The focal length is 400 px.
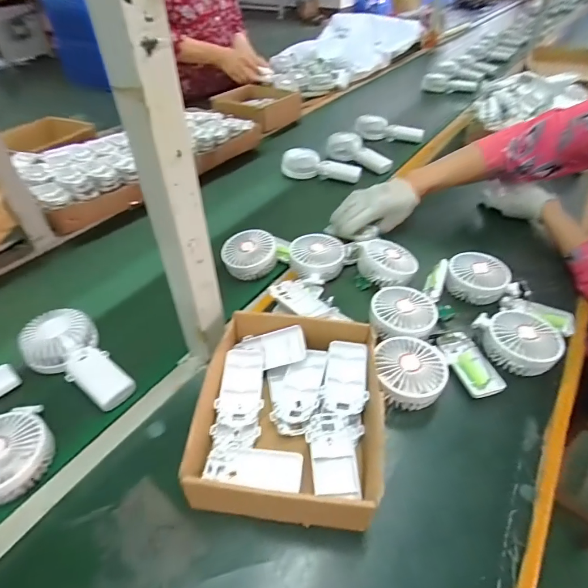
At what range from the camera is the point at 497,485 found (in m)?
0.415

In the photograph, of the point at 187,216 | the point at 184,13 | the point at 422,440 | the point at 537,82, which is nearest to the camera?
the point at 187,216

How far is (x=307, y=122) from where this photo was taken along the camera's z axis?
1.180 m

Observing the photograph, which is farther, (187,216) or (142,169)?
(187,216)

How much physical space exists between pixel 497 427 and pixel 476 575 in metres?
0.164

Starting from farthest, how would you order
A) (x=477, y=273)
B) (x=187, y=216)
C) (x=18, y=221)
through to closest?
(x=18, y=221)
(x=477, y=273)
(x=187, y=216)

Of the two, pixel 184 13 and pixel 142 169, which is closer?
pixel 142 169

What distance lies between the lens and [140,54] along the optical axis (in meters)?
0.288

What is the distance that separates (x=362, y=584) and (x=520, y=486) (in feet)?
0.645

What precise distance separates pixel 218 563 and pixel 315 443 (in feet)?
0.459

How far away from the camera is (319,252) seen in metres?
0.620

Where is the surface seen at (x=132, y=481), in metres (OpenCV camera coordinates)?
(-0.165, 0.192, 0.405)

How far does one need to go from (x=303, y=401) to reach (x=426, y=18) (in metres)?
1.931

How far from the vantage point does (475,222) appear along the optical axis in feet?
2.670

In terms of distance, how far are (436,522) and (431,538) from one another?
16 millimetres

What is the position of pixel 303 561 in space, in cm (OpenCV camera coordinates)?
(0.9, 24.5, 36.3)

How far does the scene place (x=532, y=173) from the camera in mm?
707

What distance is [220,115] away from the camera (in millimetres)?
1036

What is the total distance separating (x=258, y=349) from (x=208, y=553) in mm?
221

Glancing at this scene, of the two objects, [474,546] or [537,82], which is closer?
[474,546]

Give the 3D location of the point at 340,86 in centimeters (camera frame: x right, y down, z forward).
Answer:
(15.9, -71.3, 135.7)

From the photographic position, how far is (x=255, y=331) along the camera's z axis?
1.670ft

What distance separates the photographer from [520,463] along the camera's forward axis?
0.432m
